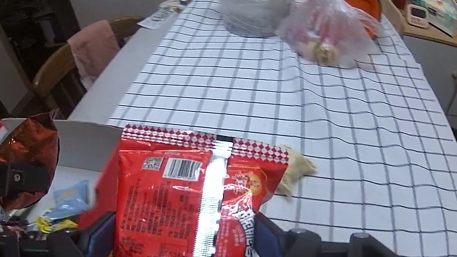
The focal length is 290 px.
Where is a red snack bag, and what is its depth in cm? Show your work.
Position in the image: (192, 191)
Edge pixels: (117, 210), (253, 218)
Apparent span = √((253 − 117)² + (218 − 210)²) = 136 px
True span ≈ 5.9 cm
Distance = focal length × true span ÷ apparent span = 290 × 5.9 ÷ 136 = 12.6 cm
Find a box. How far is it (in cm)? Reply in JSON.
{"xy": [89, 147], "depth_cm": 41.4}
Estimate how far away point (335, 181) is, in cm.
37.2
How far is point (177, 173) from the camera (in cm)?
12.8
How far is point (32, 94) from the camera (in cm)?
213.8
